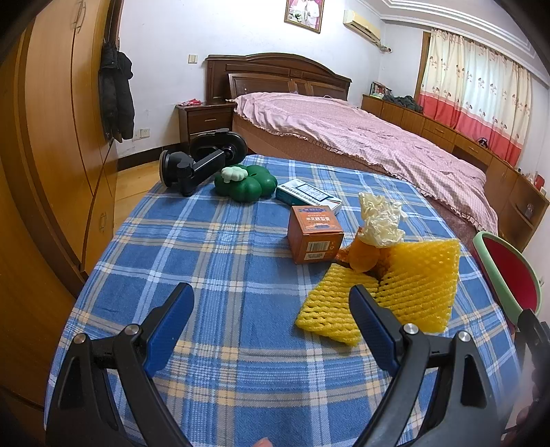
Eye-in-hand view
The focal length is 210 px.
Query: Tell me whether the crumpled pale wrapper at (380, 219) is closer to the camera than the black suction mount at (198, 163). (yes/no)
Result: Yes.
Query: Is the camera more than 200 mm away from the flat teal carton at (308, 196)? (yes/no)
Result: Yes.
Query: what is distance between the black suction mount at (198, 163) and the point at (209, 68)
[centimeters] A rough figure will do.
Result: That's roughly 186 cm.
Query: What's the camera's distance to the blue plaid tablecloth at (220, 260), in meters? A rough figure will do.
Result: That's 0.21 m.
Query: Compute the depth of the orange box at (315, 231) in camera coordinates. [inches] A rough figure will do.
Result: Maybe 8 in.
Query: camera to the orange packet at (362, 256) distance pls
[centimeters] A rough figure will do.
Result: Looks like 20 cm.
